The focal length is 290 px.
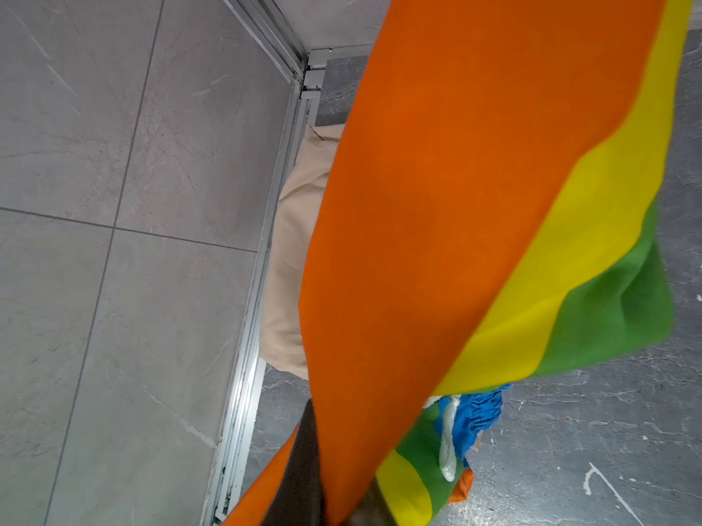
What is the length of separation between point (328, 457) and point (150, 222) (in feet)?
1.05

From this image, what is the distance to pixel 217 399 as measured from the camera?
1.493ft

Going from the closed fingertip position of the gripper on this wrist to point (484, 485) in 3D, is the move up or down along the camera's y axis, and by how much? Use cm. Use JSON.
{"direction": "down", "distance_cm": 15.5}

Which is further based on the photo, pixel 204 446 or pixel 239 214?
pixel 204 446

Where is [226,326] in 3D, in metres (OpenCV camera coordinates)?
(-0.191, 0.090, 0.438)

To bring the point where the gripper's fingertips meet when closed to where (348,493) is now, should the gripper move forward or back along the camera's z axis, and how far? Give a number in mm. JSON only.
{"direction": "back", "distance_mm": 31}

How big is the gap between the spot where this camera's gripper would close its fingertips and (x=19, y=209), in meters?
0.28

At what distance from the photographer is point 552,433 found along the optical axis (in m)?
0.29

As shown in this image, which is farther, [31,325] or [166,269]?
[166,269]

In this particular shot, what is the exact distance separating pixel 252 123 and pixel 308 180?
141 mm

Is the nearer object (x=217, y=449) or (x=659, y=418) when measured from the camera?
(x=659, y=418)

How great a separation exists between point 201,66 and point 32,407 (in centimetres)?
35.0

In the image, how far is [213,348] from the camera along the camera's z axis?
42.2 cm

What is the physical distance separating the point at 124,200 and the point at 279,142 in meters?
0.25

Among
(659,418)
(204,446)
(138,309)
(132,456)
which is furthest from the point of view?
(204,446)

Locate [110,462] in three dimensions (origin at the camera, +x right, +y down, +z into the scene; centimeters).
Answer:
(-26.8, 20.7, 31.6)

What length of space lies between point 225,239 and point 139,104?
0.18 m

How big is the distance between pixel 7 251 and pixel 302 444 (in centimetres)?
28.1

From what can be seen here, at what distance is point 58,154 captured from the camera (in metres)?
0.22

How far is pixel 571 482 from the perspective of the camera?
283mm

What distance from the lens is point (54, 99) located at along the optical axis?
0.21 meters

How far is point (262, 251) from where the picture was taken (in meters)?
0.47

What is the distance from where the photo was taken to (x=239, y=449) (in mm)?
423

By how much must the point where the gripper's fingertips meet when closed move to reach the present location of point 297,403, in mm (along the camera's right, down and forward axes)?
(-62, 118, 280)

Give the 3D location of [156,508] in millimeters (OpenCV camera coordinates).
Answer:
(-265, 311, 393)

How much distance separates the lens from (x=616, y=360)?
0.28m

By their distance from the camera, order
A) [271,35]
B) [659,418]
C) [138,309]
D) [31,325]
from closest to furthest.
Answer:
[31,325]
[659,418]
[138,309]
[271,35]
